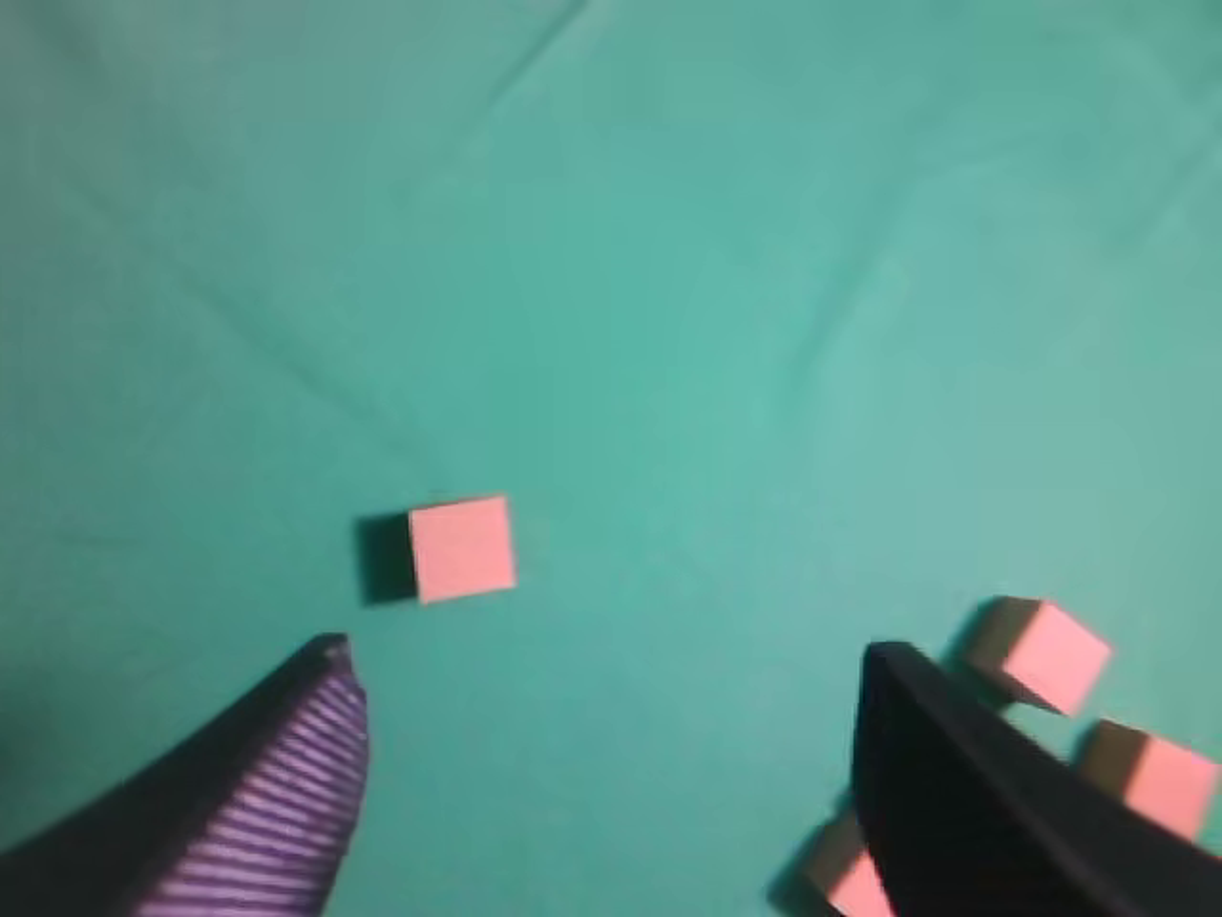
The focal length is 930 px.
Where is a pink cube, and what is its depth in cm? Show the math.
Location: (461, 539)
Edges: (415, 556), (510, 542)
Apparent size = √((510 − 415)² + (556 − 542)²) = 96 px
True size ≈ 3.1 cm
Distance = focal length × true size / apparent size = 930 × 3.1 / 96 = 30.0 cm
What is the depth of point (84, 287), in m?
0.33
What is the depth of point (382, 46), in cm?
35.6
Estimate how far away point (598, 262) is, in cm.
36.5
